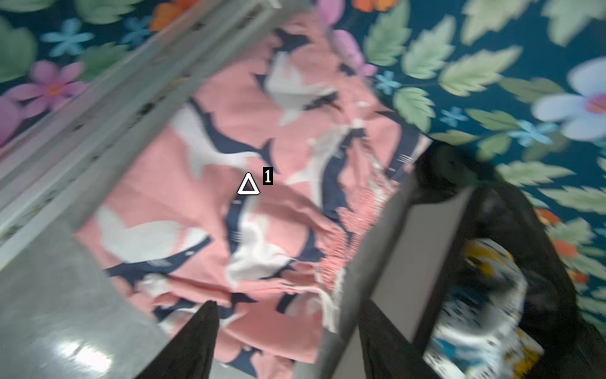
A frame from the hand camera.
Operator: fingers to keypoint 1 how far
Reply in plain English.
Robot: 13.8 cm.
